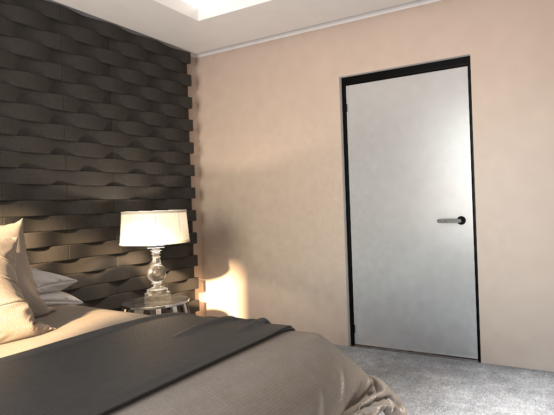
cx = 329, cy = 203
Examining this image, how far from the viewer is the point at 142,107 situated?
3.73 m

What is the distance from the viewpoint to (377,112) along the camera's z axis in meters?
3.61

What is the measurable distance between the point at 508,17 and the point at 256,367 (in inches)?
107

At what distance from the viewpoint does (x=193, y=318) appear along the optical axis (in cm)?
213

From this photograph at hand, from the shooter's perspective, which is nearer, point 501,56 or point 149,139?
point 501,56

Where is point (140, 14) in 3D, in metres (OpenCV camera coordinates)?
(-1.33, -1.34, 3.37)

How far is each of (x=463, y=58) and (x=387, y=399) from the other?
2326 millimetres

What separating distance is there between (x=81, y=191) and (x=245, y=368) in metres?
2.30

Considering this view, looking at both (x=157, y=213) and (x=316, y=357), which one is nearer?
(x=316, y=357)

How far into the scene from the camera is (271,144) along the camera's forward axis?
4010mm

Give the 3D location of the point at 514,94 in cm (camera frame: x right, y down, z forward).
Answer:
(120, -71, 309)

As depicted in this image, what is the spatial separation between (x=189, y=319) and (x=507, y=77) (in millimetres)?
2447

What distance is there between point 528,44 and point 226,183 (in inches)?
104

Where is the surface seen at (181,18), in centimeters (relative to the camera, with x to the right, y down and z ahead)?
(-107, -135, 346)

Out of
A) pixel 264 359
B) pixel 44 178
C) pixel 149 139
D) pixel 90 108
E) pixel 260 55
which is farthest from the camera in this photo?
pixel 260 55

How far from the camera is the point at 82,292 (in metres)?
3.25

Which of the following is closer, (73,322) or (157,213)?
(73,322)

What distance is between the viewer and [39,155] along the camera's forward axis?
3.03 metres

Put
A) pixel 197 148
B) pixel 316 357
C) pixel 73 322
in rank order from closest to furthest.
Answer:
pixel 316 357, pixel 73 322, pixel 197 148

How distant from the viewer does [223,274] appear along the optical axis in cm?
429

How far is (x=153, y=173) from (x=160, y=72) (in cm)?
84

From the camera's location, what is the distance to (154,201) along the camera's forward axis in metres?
3.85

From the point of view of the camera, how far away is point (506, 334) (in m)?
3.14
